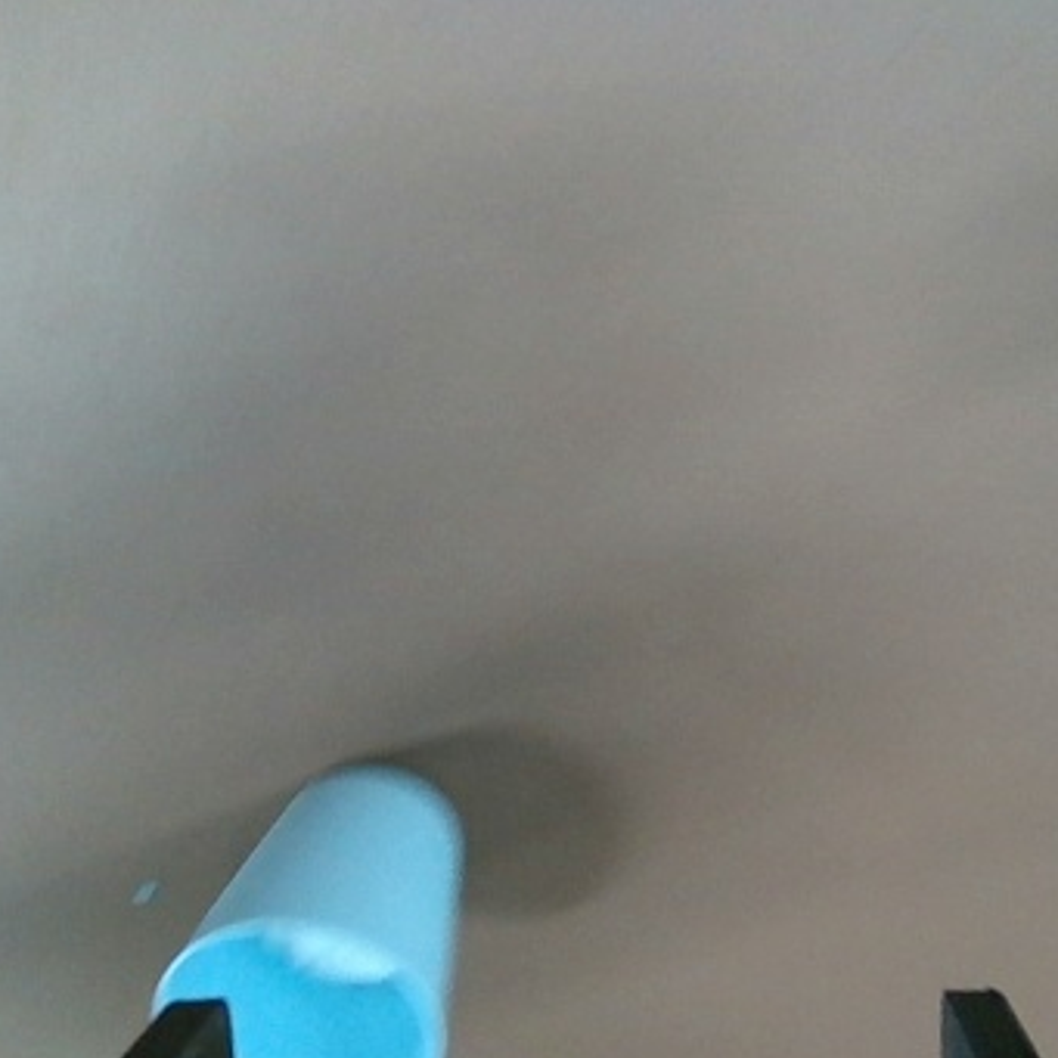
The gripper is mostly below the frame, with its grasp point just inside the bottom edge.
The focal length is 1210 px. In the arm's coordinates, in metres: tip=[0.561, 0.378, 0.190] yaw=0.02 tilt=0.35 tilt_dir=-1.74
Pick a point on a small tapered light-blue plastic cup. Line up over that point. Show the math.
Small tapered light-blue plastic cup: at (373, 954)
Going straight down, the gripper lands at: (677, 473)
Offset right in the image ~ -0.072 m
Offset up in the image ~ -0.093 m
Image right, in the arm's axes = (cos(yaw), sin(yaw)) = (cos(0.02), sin(0.02)) = (1.000, 0.020)
Image up, in the arm's axes = (-sin(yaw), cos(yaw)) = (-0.020, 1.000)
Move = offset right * image right + offset up * image up = -0.072 * (1.000, 0.020) + (-0.093) * (-0.020, 1.000) = (-0.070, -0.094) m
Target = tip + move = (0.561, 0.378) + (-0.070, -0.094) = (0.491, 0.284) m
Distance to move = sqrt((-0.070)**2 + (-0.094)**2) = 0.117 m
Already lined up (within 0.02 m)? 0.117 >= 0.02, so no
